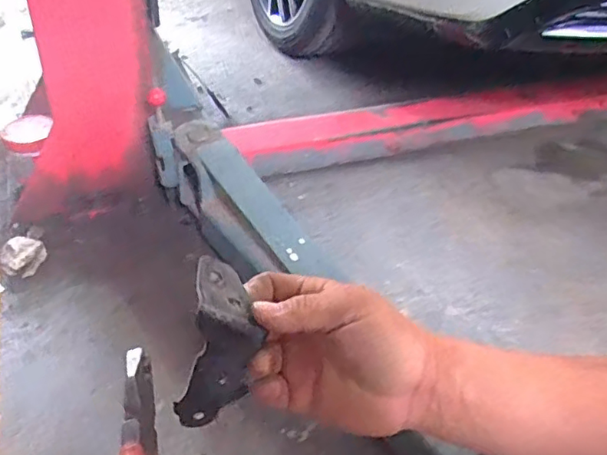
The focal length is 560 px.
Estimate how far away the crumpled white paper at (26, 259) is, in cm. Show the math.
Edge pixels: (0, 256), (47, 256)
Real size ≈ 8.8 cm
Size in the image = 47 - 0 = 47 px
Depth = focal length * real size / size in the image = 560 * 8.8 / 47 = 104.9 cm
